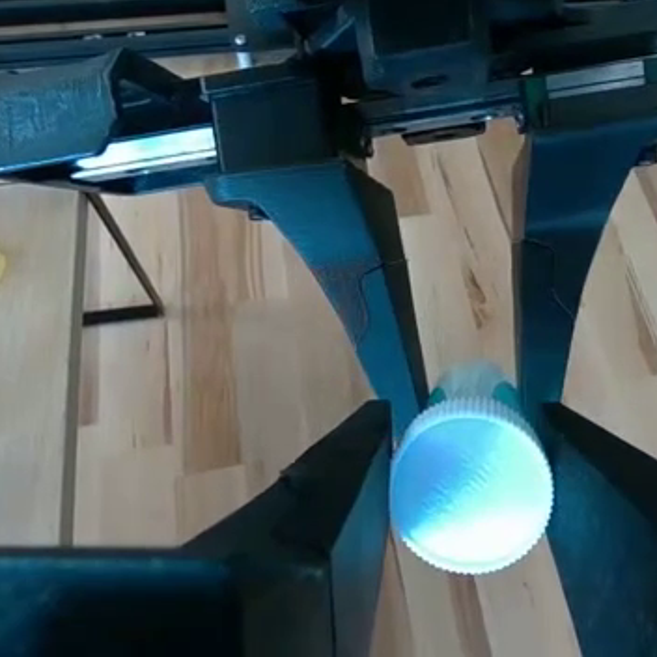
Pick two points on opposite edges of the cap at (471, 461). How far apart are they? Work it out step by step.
Actual size ~ 2.6 cm
Opposite edges: (471, 398), (471, 573)
Apparent size = 573 - 398 = 175 px
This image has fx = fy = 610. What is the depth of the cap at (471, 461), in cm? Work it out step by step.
Distance from the camera = focal length * actual size / apparent size = 610 * 2.6 / 175 = 9.1 cm
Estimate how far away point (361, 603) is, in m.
0.073
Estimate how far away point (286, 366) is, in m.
0.424
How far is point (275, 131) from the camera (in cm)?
12.0
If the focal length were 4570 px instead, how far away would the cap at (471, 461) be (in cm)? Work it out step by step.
Distance from the camera = focal length * actual size / apparent size = 4570 * 2.6 / 175 = 67.9 cm
